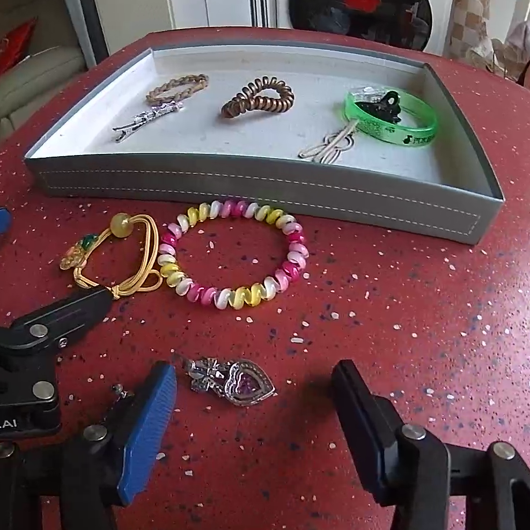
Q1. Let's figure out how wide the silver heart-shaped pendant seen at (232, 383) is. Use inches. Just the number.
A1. 0.6

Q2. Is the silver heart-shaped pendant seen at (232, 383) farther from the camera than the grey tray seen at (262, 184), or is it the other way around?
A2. grey tray

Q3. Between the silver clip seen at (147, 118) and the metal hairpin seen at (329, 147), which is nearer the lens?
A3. metal hairpin

